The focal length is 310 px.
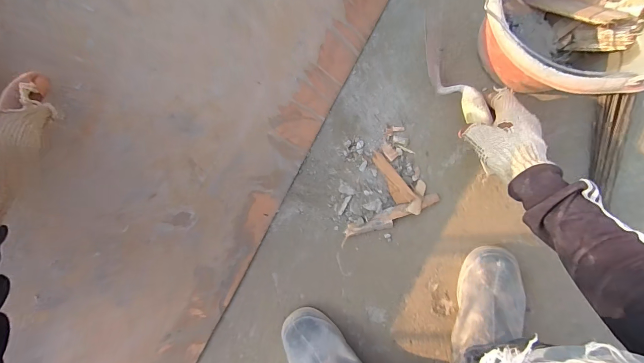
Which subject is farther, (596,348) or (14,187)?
(14,187)

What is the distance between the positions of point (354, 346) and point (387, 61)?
0.492 m

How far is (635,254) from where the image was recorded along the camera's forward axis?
0.296m

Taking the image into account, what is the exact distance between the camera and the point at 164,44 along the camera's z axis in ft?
1.054

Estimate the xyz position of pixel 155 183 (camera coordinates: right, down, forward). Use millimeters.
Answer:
(-201, 3, 371)

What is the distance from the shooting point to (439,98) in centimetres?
51.4

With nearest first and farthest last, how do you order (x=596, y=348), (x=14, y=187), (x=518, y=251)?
(x=596, y=348) → (x=14, y=187) → (x=518, y=251)

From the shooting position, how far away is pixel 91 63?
287 mm

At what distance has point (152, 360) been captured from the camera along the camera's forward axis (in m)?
0.470

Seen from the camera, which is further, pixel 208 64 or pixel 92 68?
pixel 208 64

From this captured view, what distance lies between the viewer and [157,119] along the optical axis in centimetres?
34.8

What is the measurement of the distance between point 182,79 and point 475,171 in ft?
1.502

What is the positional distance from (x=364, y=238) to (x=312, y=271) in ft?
0.351

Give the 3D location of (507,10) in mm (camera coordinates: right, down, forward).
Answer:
(281, -259, 465)

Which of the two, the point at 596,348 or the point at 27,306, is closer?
the point at 596,348

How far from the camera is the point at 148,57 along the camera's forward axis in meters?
0.316

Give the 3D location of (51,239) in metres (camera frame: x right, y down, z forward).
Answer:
(-0.281, 0.060, 0.320)

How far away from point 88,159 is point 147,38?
0.448ft

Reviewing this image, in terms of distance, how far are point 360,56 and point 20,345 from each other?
1.940ft

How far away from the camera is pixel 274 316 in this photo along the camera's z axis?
0.540 m

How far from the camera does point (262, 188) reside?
0.485m

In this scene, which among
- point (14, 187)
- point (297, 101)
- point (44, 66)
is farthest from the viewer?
point (297, 101)

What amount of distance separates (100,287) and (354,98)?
44.6 centimetres
